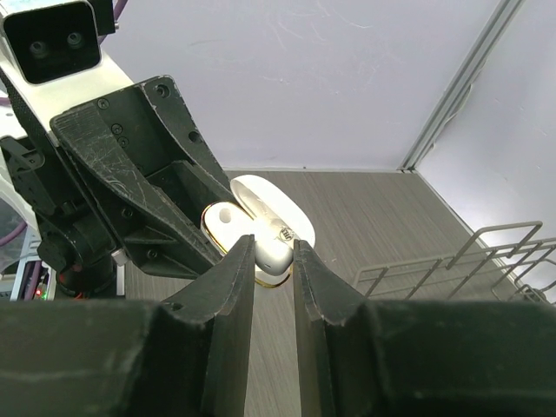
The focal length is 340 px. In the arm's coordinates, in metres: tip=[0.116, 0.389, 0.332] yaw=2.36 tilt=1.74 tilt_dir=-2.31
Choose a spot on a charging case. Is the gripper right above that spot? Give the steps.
Charging case: pixel (267, 213)
Going straight down, the gripper lands at: (272, 249)
Gap right in the picture ~ -0.003 m
Gap up in the picture ~ 0.023 m
Picture right, in the arm's axes = (cos(yaw), sin(yaw)) = (cos(2.36), sin(2.36)) = (-0.710, 0.704)
Picture up, in the arm's axes = (-sin(yaw), cos(yaw)) = (-0.704, -0.710)
Move = gap right * picture right + gap up * picture up = -0.003 * (-0.710, 0.704) + 0.023 * (-0.704, -0.710) = (-0.014, -0.018) m
New position = tip + move = (0.116, 0.389) + (-0.014, -0.018) = (0.102, 0.371) m
Distance to move = sqrt((-0.014)**2 + (-0.018)**2) = 0.023 m
Lined up (within 0.02 m)? 0.023 >= 0.02, so no
